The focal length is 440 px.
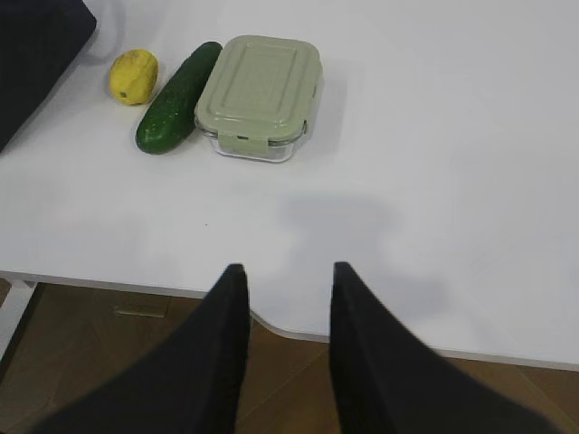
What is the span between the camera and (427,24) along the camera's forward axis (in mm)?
562

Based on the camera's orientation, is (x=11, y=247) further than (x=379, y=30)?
No

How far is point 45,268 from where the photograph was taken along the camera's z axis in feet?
1.24

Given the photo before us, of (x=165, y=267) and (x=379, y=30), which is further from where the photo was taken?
(x=379, y=30)

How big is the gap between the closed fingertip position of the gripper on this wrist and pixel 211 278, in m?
0.26

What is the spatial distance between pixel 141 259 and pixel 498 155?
13.84 inches

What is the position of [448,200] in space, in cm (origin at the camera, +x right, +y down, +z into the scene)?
(14.5, 0.0, 41.3)

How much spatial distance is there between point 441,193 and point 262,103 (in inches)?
7.33

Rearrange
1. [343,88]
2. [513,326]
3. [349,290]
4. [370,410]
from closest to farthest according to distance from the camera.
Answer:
[370,410] < [349,290] < [513,326] < [343,88]

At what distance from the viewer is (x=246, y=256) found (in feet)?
1.25

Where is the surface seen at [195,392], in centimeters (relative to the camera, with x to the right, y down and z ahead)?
(-1.4, 2.8, 6.5)

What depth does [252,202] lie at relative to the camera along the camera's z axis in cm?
41.3

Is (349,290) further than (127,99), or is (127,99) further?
(127,99)

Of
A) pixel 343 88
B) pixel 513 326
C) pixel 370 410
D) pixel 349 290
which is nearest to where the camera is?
pixel 370 410

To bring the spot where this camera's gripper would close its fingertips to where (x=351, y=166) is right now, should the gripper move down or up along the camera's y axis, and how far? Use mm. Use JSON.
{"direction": "up", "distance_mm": 59}

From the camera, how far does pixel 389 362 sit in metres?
0.07

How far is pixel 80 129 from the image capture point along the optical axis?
469 mm

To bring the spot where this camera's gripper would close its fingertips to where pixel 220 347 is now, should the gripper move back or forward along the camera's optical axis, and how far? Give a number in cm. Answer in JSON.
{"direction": "back", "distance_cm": 4.1}

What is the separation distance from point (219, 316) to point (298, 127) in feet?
1.04

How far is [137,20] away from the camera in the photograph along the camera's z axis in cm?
57.3

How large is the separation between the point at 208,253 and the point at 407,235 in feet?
0.57

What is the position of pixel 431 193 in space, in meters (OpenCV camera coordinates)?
(0.132, -0.007, 0.417)

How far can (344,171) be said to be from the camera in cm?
43.3

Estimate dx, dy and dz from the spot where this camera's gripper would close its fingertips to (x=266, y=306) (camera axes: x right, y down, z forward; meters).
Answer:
(-0.019, 0.059, 0.236)

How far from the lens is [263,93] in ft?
1.34

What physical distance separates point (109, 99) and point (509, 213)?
427 millimetres

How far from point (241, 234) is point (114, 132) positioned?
187mm
